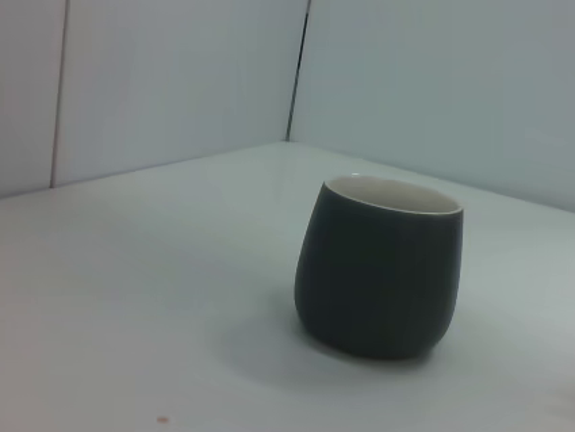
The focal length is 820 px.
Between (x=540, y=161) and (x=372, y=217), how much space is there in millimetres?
512

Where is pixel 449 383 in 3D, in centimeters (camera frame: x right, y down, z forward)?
(8.7, 9.0, 45.2)

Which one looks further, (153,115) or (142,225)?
(153,115)

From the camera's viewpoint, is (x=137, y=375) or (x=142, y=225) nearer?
(x=137, y=375)

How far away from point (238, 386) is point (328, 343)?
0.07m

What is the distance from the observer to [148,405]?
384 millimetres

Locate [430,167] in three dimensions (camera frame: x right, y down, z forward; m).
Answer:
(0.164, -0.056, 0.949)

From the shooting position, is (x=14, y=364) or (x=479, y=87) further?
(x=479, y=87)

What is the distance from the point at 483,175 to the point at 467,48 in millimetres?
141

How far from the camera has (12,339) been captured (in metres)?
0.42

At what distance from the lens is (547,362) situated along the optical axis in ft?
1.64

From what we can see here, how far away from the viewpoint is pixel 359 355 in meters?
0.47

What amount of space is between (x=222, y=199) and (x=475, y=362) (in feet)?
1.04

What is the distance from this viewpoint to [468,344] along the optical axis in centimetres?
50.7

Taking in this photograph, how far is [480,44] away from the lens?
2.933 feet

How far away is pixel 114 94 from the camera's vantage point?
0.71m

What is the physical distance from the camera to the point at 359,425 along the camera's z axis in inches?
15.56

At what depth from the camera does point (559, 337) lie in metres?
0.54

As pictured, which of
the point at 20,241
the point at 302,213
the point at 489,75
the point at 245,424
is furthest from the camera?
the point at 489,75

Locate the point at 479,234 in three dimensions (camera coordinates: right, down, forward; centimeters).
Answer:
(17.2, 1.7, 74.8)

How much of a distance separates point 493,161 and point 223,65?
31.5 cm

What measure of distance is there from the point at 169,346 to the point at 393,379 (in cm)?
12.0

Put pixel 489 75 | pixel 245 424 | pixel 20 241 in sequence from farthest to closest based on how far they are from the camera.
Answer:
pixel 489 75
pixel 20 241
pixel 245 424
